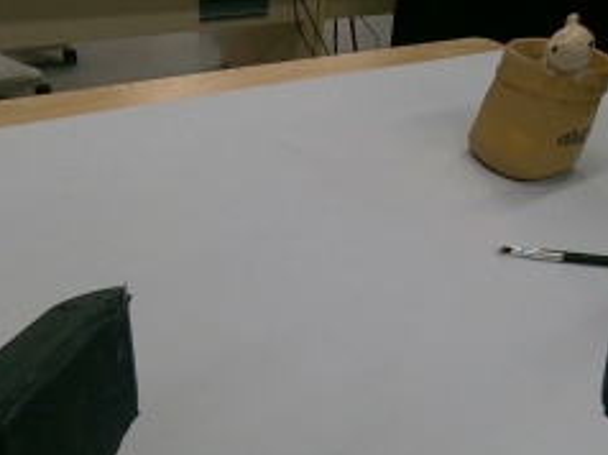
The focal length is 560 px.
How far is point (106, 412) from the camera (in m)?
0.084
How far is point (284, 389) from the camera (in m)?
0.230
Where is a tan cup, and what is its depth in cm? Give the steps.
Location: (540, 108)
Edges: (491, 87), (588, 128)
Apparent span = sqrt((588 - 491)^2 + (128 - 87)^2) = 105 px
True span ≈ 7.0 cm
Distance = focal length * true span / apparent span = 560 * 7.0 / 105 = 37.3 cm
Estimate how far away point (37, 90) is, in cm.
175.4
